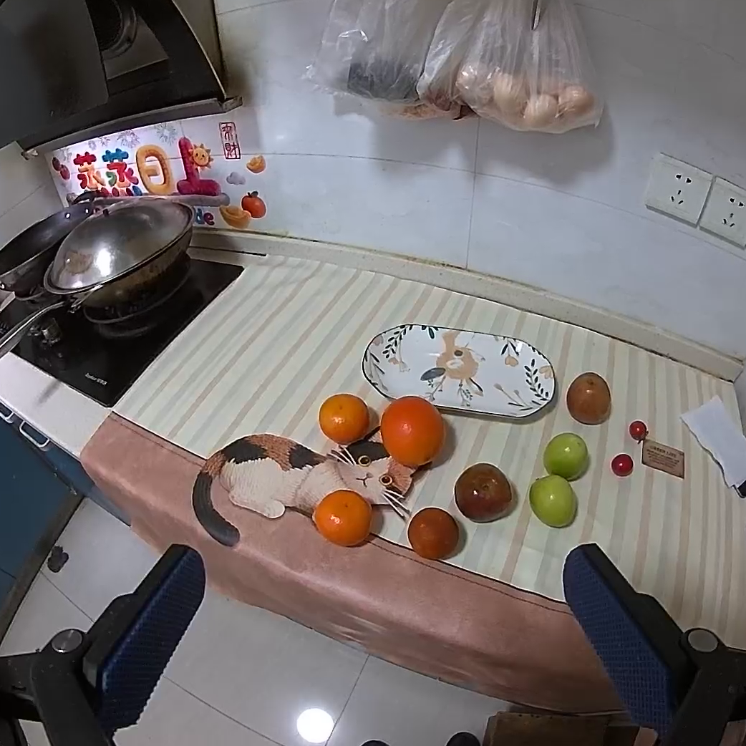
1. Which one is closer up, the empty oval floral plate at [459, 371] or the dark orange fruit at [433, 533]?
It's the dark orange fruit.
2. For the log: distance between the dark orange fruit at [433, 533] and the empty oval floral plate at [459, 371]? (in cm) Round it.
I get 28 centimetres.
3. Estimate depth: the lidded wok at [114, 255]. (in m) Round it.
The depth is 0.61 metres.
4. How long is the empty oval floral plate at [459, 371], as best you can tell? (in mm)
It measures roughly 285 millimetres.
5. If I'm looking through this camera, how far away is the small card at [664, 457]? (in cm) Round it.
About 54 centimetres from the camera.
